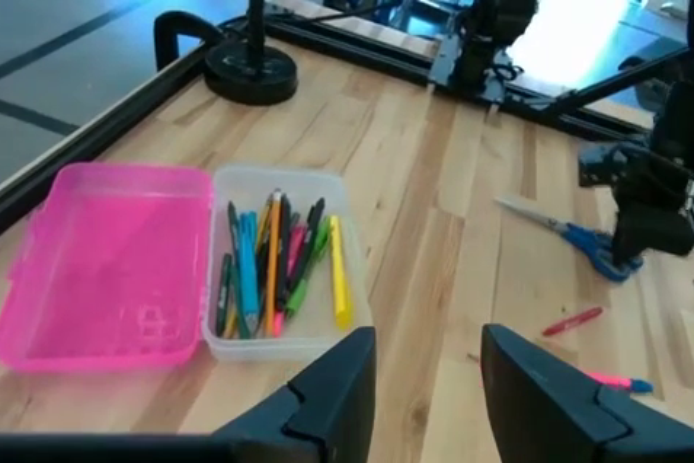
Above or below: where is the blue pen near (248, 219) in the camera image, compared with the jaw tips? Above
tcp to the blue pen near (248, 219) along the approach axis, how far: ~13.7 inches
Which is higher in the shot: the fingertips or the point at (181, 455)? The fingertips
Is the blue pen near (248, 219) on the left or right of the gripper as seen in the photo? Left
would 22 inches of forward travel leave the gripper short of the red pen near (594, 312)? No
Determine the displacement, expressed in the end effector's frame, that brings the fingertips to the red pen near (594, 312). 8.2 inches right / 6.4 inches down / 14.1 inches forward
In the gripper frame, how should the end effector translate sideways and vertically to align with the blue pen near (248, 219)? 5.8 inches left / 2.2 inches down
